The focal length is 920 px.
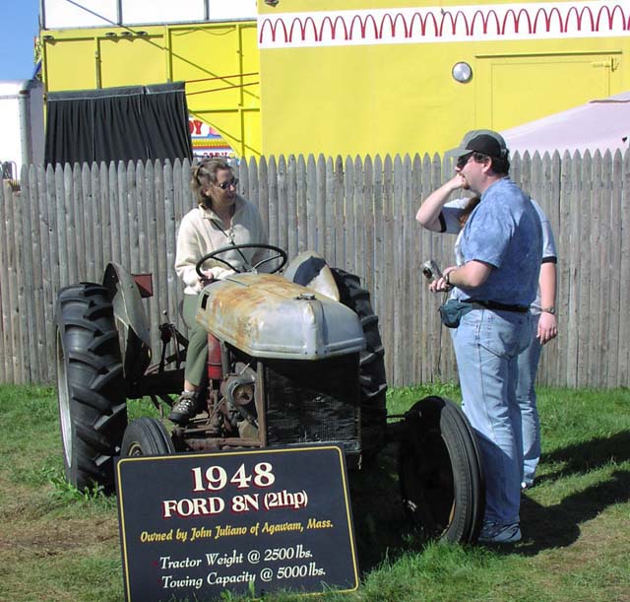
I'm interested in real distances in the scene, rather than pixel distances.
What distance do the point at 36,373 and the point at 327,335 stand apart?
543 centimetres

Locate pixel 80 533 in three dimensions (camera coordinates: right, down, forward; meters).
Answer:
(-1.23, 1.22, 4.83)

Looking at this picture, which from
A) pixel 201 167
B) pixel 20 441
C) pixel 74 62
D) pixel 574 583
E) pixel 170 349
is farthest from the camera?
pixel 74 62

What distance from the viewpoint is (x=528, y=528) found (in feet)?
15.4

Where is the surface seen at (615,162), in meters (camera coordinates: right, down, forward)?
(2.58, -1.19, 7.88)

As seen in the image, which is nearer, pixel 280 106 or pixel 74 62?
pixel 280 106

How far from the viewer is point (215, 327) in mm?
4484

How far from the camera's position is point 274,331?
3.89 meters

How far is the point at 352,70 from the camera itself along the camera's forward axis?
11.4 meters

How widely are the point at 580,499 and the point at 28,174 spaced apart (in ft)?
18.8

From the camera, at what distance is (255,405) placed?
4195 millimetres

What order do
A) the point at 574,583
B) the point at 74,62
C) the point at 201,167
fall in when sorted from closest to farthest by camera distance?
the point at 574,583 → the point at 201,167 → the point at 74,62

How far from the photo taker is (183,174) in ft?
27.2

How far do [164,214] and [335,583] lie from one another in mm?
5176

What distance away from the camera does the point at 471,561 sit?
4.10m

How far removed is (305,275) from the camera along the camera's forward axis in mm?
4820

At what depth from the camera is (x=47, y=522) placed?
502cm

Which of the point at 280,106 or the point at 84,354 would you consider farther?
the point at 280,106

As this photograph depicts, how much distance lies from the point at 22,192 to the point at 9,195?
120mm

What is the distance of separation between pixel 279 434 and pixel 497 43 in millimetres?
8365

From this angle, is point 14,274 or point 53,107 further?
point 53,107

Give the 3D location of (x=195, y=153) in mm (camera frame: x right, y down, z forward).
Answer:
(-2158, -2664, 16594)

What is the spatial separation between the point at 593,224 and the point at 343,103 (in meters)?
4.44
